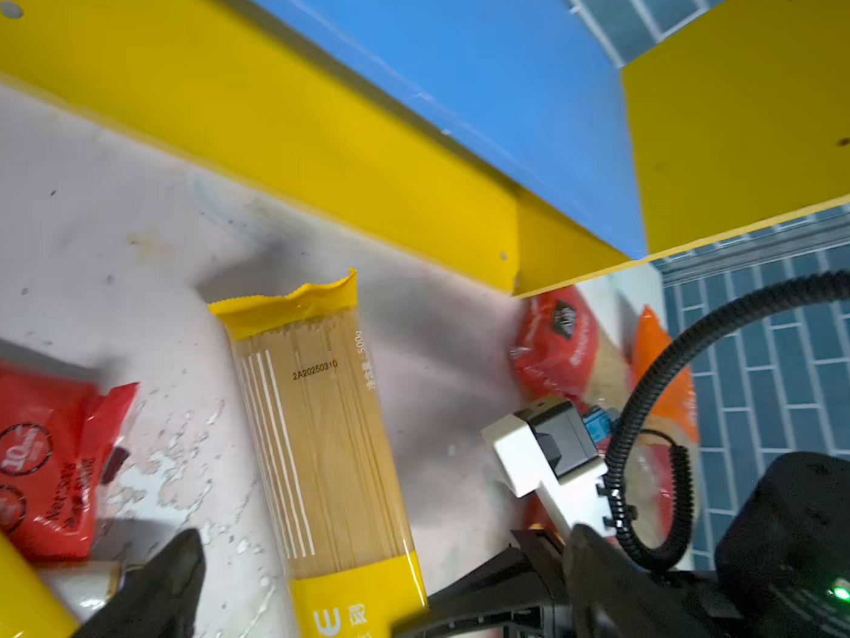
Operator: If this shot were displayed unmirrored, unlike a selfie preview, is the yellow PASTATIME spaghetti pack seen at (298, 342) on the right or left of the red spaghetti pack seen at (23, 433)?
Robot: right
Operator: As a shutter curtain closes across the frame starting from the left, which is hidden last, the yellow PASTATIME spaghetti pack seen at (298, 342) or the red spaghetti pack seen at (23, 433)?
Robot: the yellow PASTATIME spaghetti pack
